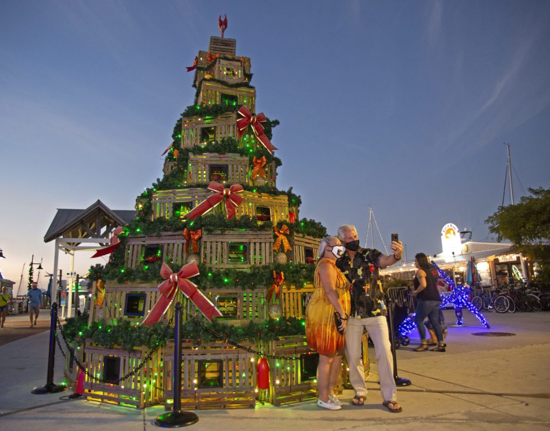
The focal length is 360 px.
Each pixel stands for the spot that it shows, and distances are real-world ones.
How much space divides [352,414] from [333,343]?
88 centimetres

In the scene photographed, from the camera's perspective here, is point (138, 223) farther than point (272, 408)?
Yes

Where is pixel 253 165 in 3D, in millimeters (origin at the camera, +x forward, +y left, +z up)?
(7812, 467, 1094)

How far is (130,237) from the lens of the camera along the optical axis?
6352 mm

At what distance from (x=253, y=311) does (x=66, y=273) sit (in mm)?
20067

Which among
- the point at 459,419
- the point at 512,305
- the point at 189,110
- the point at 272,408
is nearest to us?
the point at 459,419

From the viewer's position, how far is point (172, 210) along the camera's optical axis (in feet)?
23.3

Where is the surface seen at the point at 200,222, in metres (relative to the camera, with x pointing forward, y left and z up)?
(6.15, 1.27, -0.12)

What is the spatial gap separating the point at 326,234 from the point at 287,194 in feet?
4.09

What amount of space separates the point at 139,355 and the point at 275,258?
250 centimetres

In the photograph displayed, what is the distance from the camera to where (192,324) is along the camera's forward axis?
517 centimetres

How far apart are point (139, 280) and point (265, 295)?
201 cm

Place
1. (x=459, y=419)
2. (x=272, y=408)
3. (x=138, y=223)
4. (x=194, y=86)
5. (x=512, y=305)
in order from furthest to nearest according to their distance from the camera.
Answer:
(x=512, y=305), (x=194, y=86), (x=138, y=223), (x=272, y=408), (x=459, y=419)

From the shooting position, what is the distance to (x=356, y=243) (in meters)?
4.86

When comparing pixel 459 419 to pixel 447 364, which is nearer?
pixel 459 419

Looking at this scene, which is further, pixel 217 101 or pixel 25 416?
pixel 217 101

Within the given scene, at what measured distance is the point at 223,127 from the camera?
8.13 m

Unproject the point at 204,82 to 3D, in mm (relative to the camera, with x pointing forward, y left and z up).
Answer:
(8867, 1743, 3293)

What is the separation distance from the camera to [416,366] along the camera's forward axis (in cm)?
687

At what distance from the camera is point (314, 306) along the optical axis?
4.67 meters

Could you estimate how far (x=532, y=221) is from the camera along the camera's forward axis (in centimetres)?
2111

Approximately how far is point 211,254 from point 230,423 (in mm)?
2591

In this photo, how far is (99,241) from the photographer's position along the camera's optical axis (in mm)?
19750
